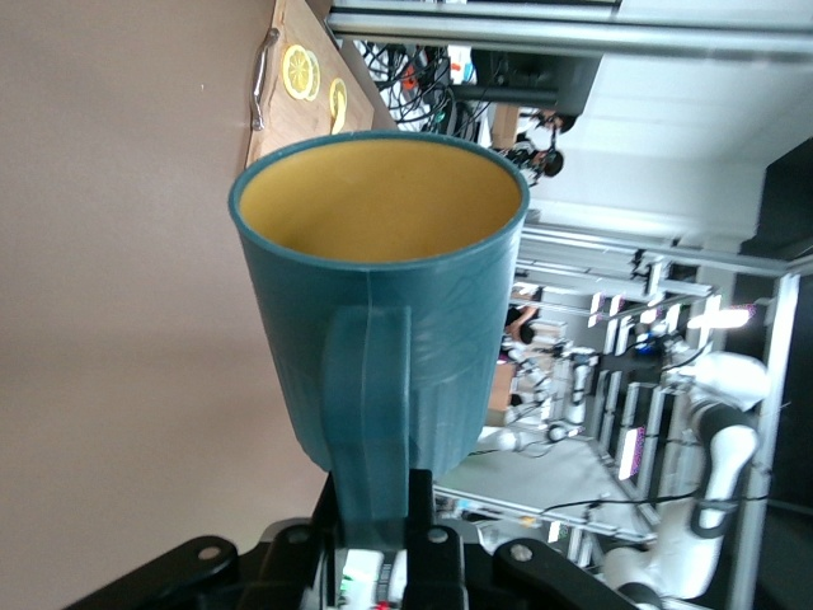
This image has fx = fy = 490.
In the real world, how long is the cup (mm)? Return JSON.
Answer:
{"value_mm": 109}
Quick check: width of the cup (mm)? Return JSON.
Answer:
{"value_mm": 63}
